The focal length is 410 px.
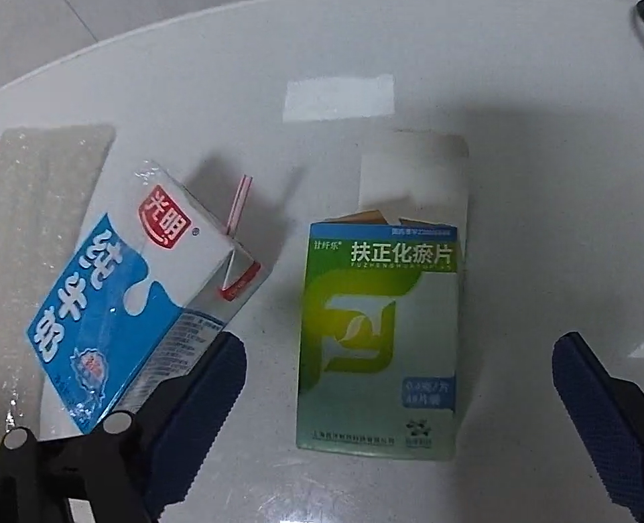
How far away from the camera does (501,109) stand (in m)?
0.181

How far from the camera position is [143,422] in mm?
78

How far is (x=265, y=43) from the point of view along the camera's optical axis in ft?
0.734

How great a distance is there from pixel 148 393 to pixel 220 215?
3.57 inches

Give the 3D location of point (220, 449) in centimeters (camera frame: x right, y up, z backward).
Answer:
(-4.9, -8.5, -17.2)

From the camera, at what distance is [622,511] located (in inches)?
4.86

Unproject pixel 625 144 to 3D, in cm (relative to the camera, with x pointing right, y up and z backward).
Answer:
(15.1, 5.8, -16.2)

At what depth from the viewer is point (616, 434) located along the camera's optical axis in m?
0.064

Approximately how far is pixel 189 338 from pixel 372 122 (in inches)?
5.16

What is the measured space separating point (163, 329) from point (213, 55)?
17.3 cm

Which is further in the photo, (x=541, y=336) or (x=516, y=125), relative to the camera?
(x=516, y=125)

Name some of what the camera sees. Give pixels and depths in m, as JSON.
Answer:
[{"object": "blue milk carton", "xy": [125, 301], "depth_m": 0.154}]

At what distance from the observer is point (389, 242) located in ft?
0.425

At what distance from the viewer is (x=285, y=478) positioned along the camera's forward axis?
0.163 metres

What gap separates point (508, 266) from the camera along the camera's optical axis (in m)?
0.164

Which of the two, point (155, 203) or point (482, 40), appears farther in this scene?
point (482, 40)

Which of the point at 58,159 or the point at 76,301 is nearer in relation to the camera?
the point at 76,301

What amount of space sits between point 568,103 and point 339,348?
0.168 m
